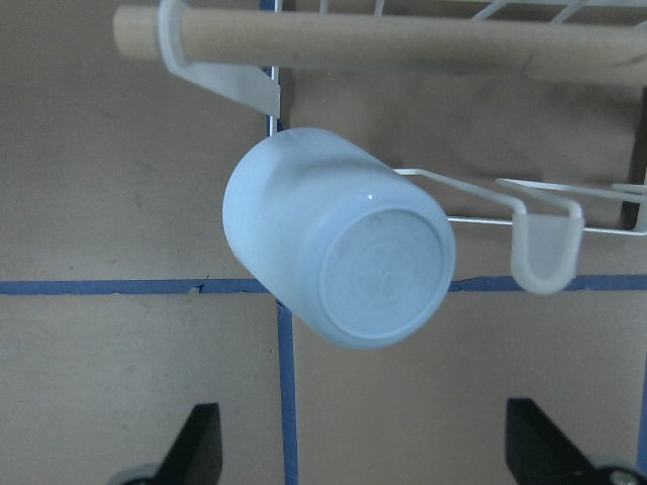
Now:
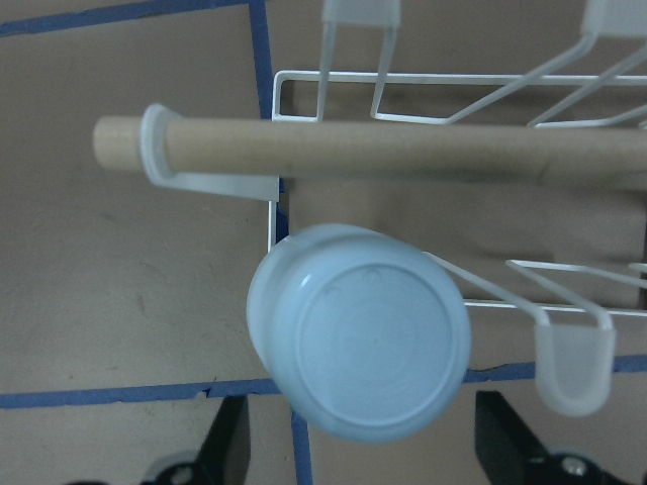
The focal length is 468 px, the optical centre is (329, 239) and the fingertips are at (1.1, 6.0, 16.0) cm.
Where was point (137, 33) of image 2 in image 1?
out of view
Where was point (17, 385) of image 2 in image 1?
[20, 273]
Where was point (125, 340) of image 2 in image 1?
[123, 235]
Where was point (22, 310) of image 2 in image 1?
[23, 203]
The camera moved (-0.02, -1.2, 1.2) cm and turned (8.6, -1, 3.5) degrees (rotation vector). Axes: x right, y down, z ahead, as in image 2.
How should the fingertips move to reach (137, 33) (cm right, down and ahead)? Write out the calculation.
In image 1: out of view, so can't triangulate
Estimated depth: about 28.7 cm
Right of the camera = (x - centre x) * depth / focal length = (137 - 329) * 28.7 / 468 = -11.8 cm
Down from the camera = (y - centre y) * depth / focal length = (33 - 239) * 28.7 / 468 = -12.6 cm
From the fingertips = (right, down, depth) - fingertips = (-11.8, -12.6, 28.7) - (1.1, 6.0, 16.0) = (-12.9, -18.6, 12.7) cm
Between the fingers? no
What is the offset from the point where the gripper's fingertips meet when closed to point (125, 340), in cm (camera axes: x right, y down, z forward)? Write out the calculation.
In image 1: (123, 235)
Lens distortion: small
Without the rotation = (123, 235) rotated by (-8.6, 1, -3.5) degrees = (133, 318)
Shift in y = 318 - 340 = -22 px
Pixels from centre = 318 - 239 = 79 px
Depth = (focal length * move down - pixels from centre * move ahead) / shift = (468 * (-1.2) - 79 * 1.2) / (-22) = (-561.6 - 94.8) / (-22) = -656.4 / (-22) = 29.8 cm
Right of the camera = (x - centre x) * depth / focal length = (125 - 329) * 29.8 / 468 = -13.0 cm
Down from the camera = (y - centre y) * depth / focal length = (340 - 239) * 29.8 / 468 = 6.4 cm
From the fingertips = (right, down, depth) - fingertips = (-13.0, 6.4, 29.8) - (1.1, 6.0, 16.0) = (-14.1, 0.4, 13.8) cm
Between the fingers? no
